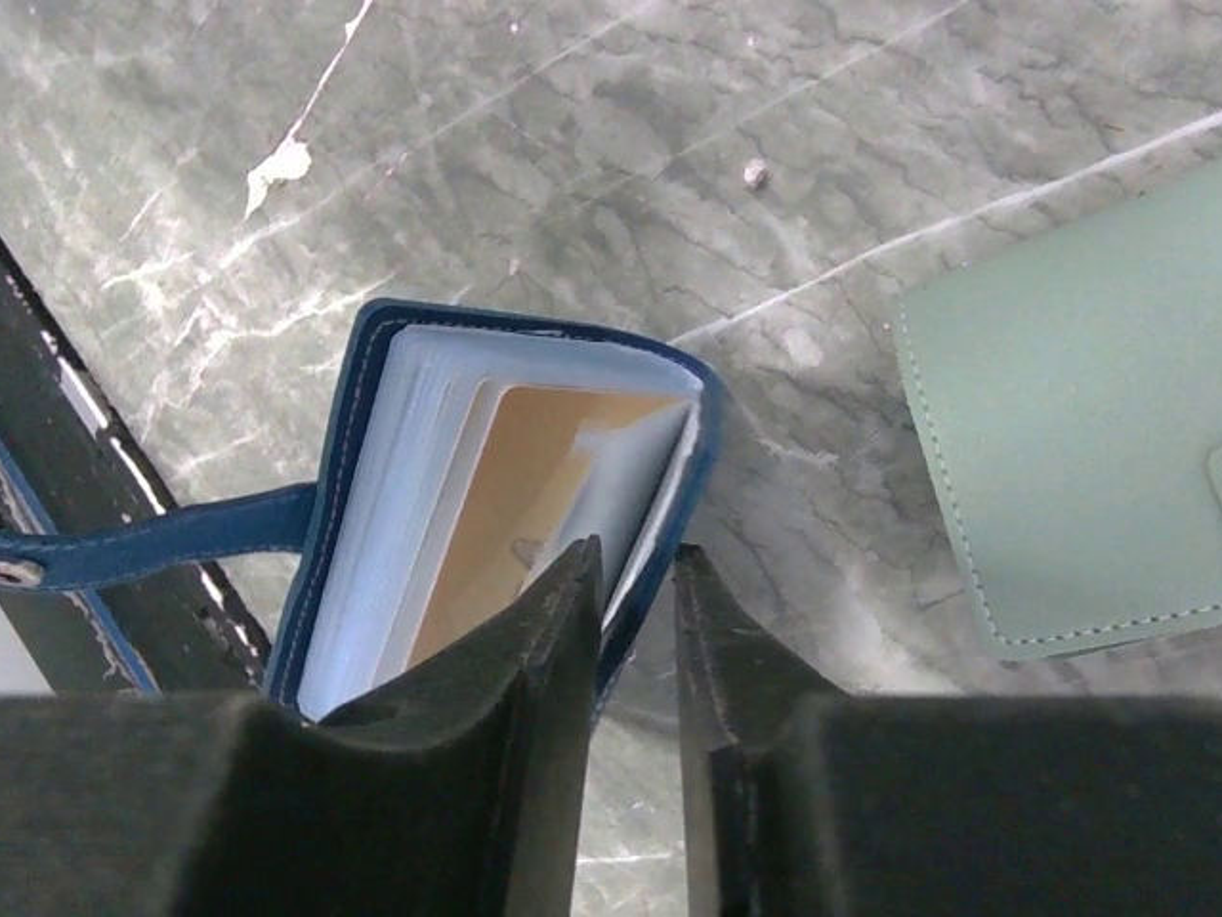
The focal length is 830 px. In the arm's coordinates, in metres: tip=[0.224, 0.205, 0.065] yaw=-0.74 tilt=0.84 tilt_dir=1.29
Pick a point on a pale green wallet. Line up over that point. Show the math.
Pale green wallet: pixel (1182, 371)
Where the gripper would land: (749, 501)
Offset right in the picture ≈ 0.086 m
Offset up in the picture ≈ 0.034 m
Picture right, in the arm's axes = (cos(yaw), sin(yaw)) = (cos(-0.74), sin(-0.74)) = (0.738, -0.674)
Picture up, in the arm's axes = (-sin(yaw), cos(yaw)) = (0.674, 0.738)
Move = offset right × picture right + offset up × picture up = 0.086 × (0.738, -0.674) + 0.034 × (0.674, 0.738) = (0.086, -0.033) m
New position = tip + move = (0.224, 0.205) + (0.086, -0.033) = (0.310, 0.172) m
Distance to move = √(0.086² + (-0.033)²) = 0.092 m
Lined up before moving (within 0.02 m)? 0.092 ≥ 0.02, so no
